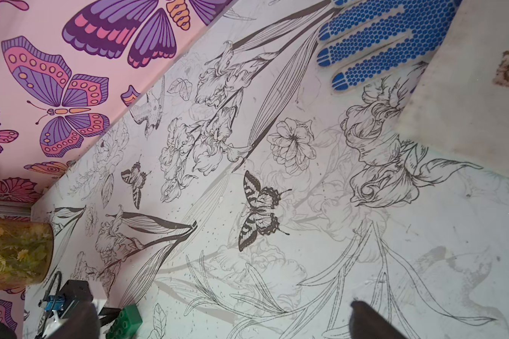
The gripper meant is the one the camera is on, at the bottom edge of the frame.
The gripper should point straight at the blue dotted glove near column 402, row 2. How far must it move in each in-plane direction?
A. left 0.17 m, then up 0.11 m B. right 0.17 m, then down 0.11 m C. left 0.17 m, then down 0.11 m D. right 0.17 m, then up 0.11 m
D
How far forward until the jaws are level with the blue dotted glove near column 402, row 2?
A. 0.22 m B. 0.06 m C. 0.11 m
A
